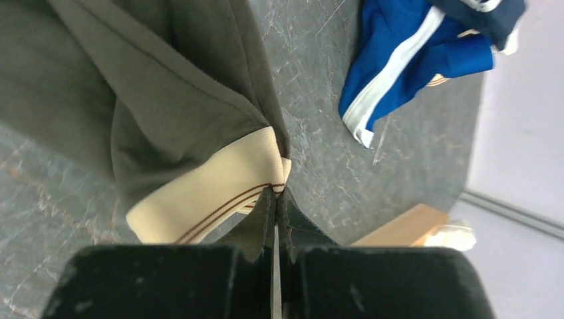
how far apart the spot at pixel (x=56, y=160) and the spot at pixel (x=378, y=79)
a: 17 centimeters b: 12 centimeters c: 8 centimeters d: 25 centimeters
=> d
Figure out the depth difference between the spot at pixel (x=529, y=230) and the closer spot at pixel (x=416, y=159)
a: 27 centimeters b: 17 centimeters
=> b
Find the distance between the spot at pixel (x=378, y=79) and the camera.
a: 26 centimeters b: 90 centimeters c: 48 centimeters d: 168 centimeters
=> a
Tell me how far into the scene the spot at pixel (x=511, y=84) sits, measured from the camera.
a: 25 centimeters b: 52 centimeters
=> b
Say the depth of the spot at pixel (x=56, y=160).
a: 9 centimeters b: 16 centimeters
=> b
